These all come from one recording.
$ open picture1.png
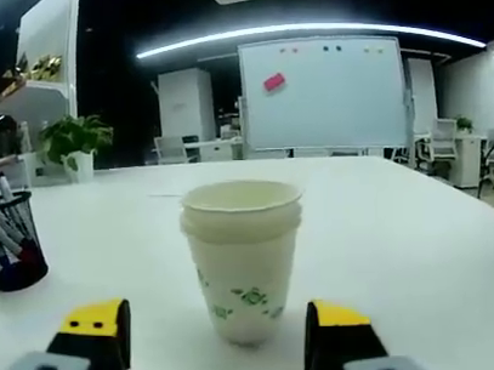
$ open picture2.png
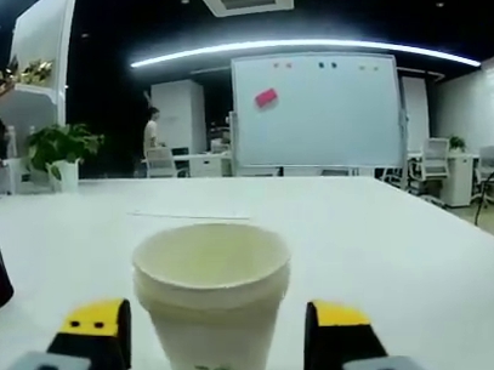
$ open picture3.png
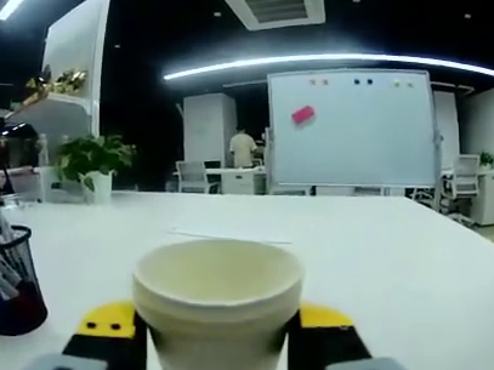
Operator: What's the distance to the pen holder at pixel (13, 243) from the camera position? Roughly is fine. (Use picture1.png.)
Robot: I'd say 18 centimeters.
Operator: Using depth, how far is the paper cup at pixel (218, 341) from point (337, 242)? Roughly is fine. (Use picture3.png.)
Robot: They're about 45 centimeters apart.
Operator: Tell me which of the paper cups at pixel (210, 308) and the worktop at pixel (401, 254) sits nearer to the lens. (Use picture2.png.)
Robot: The paper cups is nearer the lens.
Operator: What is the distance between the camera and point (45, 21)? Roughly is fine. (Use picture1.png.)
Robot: 105 centimeters or so.
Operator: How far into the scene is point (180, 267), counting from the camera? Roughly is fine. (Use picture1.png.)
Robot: About 26 centimeters.
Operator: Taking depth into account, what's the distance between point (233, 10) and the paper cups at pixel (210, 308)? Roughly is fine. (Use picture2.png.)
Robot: About 318 centimeters, straight-line.
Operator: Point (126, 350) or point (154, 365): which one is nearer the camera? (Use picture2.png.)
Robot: Pretty sure it's point (126, 350).
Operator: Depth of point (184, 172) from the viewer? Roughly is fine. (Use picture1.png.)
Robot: Looks like 93 centimeters.
